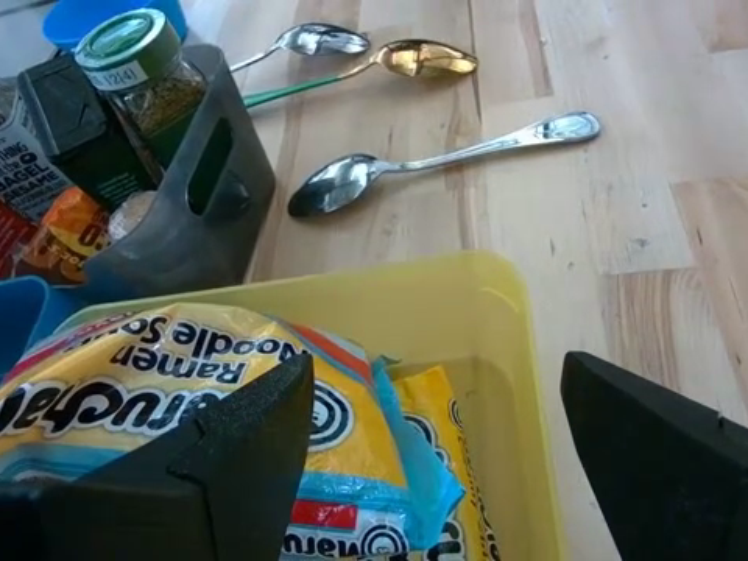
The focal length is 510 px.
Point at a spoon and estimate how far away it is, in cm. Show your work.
Pixel: (335, 186)
Opposite edges: (292, 197), (589, 113)
Span in the image = √((589 - 292)² + (197 - 113)²) = 309 px
True span ≈ 17.4 cm
Depth = focal length · true span / span in the image = 510 · 17.4 / 309 = 28.7 cm
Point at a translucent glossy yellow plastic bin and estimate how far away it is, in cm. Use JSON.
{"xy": [429, 310], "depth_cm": 19.5}
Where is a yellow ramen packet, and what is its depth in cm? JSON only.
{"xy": [477, 539], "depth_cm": 15.9}
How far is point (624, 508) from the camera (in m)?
0.084
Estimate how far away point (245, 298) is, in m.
0.187
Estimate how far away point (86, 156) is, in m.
0.224
